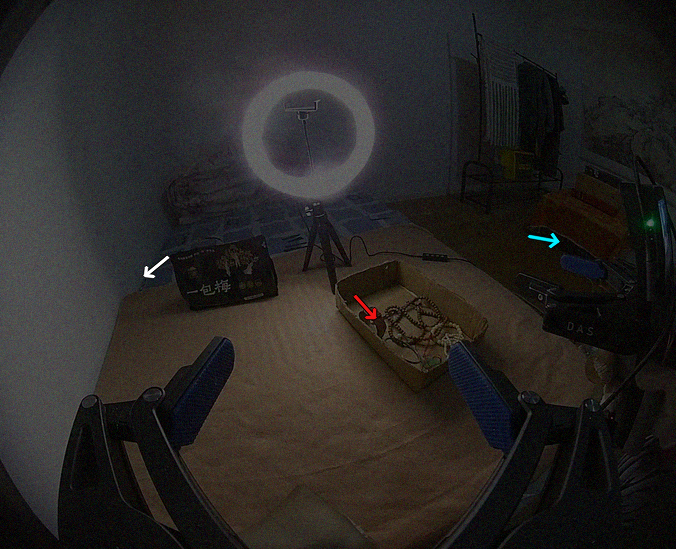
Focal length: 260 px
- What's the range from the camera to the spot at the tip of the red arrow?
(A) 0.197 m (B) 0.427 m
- (B)
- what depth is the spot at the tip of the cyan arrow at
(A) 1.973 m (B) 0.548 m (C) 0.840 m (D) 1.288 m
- (D)
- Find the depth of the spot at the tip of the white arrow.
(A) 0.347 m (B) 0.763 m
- (B)
